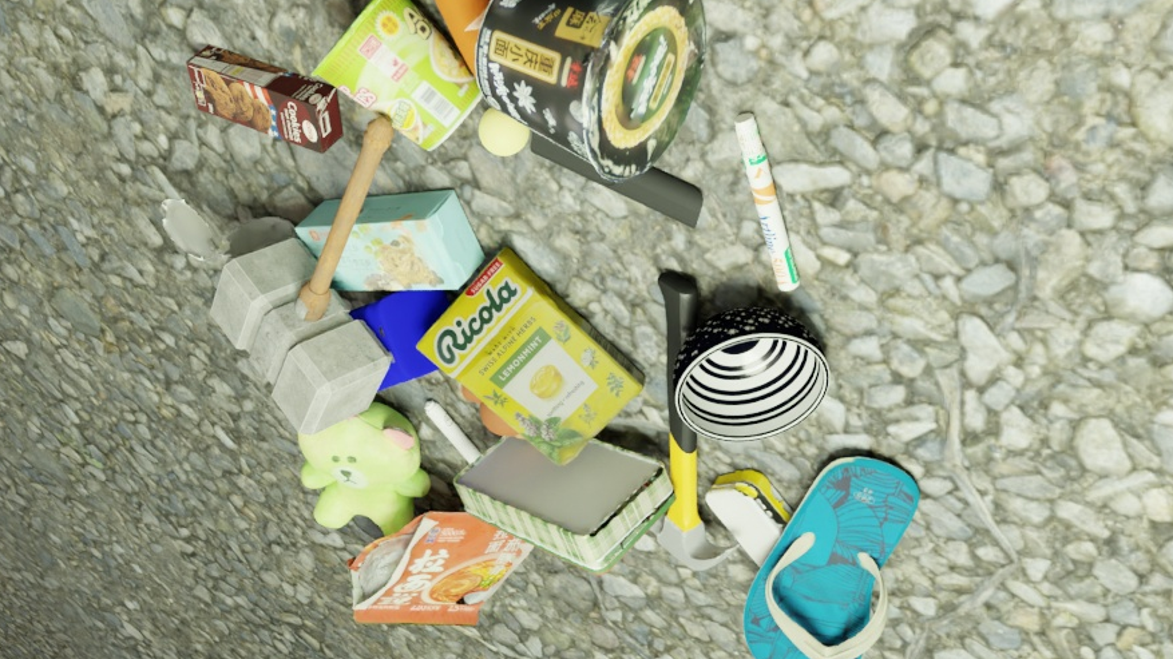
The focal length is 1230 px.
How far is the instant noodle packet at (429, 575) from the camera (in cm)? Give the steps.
Opposite edges: (349, 560), (518, 566)
Real size across the view ≈ 18.9 cm
Size in pixels = √((518 − 349)² + (566 − 560)²) = 169 px
Depth = focal length × real size ÷ size in pixels = 1230 × 18.9 ÷ 169 = 137.6 cm
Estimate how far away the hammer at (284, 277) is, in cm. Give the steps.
Opposite edges: (370, 122), (364, 410)
Real size across the view ≈ 24.3 cm
Size in pixels = √((370 − 364)² + (410 − 122)²) = 288 px
Depth = focal length × real size ÷ size in pixels = 1230 × 24.3 ÷ 288 = 103.8 cm
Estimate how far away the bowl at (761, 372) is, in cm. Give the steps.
Opposite edges: (673, 372), (830, 372)
Real size across the view ≈ 12.4 cm
Size in pixels = 830 − 673 = 157 px
Depth = focal length × real size ÷ size in pixels = 1230 × 12.4 ÷ 157 = 97.1 cm
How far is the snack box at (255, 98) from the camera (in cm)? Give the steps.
Opposite edges: (187, 72), (342, 124)
Real size across the view ≈ 14.5 cm
Size in pixels = √((342 − 187)² + (124 − 72)²) = 163 px
Depth = focal length × real size ÷ size in pixels = 1230 × 14.5 ÷ 163 = 109.4 cm
